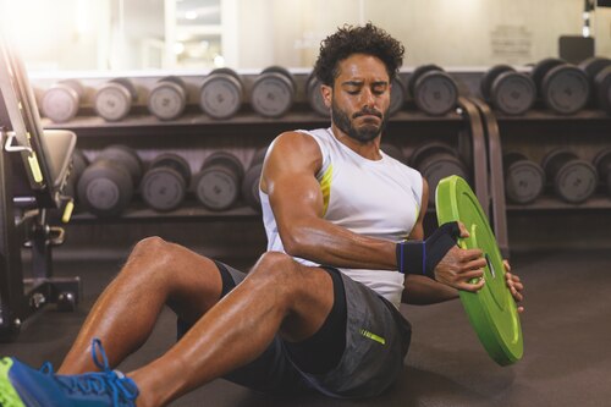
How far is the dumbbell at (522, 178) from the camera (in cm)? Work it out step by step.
Edge pixels: (519, 153), (519, 204)
Physical size ≈ 30.8 cm
Size in the image = 204 − 153 = 51 px
Focal length ≈ 740 px
Depth = focal length × physical size ÷ size in the image = 740 × 30.8 ÷ 51 = 446.9 cm
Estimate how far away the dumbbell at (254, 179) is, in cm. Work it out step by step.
Edge pixels: (263, 147), (256, 210)
Physical size ≈ 37.5 cm
Size in the image = √((263 − 256)² + (210 − 147)²) = 63 px
Depth = focal length × physical size ÷ size in the image = 740 × 37.5 ÷ 63 = 440.5 cm
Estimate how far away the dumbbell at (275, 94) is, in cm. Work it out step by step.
Edge pixels: (272, 65), (272, 117)
Physical size ≈ 30.8 cm
Size in the image = 117 − 65 = 52 px
Depth = focal length × physical size ÷ size in the image = 740 × 30.8 ÷ 52 = 438.3 cm
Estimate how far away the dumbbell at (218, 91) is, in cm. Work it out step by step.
Edge pixels: (219, 69), (219, 119)
Physical size ≈ 30.0 cm
Size in the image = 119 − 69 = 50 px
Depth = focal length × physical size ÷ size in the image = 740 × 30.0 ÷ 50 = 444.0 cm
